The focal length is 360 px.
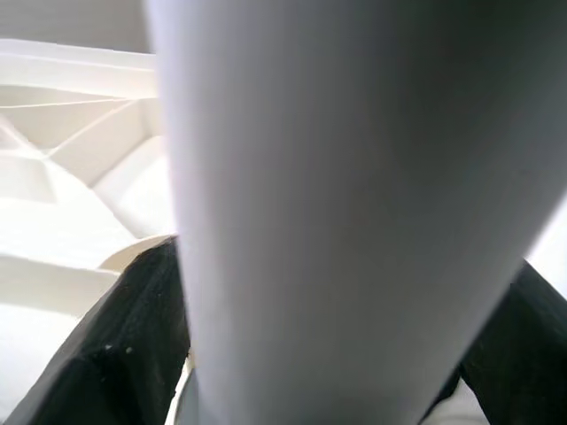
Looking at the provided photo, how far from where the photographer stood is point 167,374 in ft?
0.220

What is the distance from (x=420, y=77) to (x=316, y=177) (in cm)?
1.7

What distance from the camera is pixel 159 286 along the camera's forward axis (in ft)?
0.219

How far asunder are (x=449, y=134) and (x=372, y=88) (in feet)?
0.037

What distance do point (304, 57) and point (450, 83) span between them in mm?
17

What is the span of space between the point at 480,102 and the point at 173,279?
0.196ft

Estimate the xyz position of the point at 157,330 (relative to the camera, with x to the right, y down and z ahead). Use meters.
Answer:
(-0.023, 0.022, 0.064)

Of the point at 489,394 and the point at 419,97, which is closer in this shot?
the point at 419,97

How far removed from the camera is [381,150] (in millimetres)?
44

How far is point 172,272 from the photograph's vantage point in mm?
71

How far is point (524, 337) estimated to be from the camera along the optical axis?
0.063 metres

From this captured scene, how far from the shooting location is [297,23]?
0.041 m

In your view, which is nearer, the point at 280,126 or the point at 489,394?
the point at 280,126

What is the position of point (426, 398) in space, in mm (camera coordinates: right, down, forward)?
(29, 39, 73)

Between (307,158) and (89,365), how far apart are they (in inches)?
1.86

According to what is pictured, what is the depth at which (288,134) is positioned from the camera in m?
0.045

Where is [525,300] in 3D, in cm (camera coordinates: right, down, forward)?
(4.3, 1.6, 6.3)

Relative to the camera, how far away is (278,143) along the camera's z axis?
0.152ft

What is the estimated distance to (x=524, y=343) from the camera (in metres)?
0.063

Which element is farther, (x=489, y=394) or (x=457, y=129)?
(x=489, y=394)
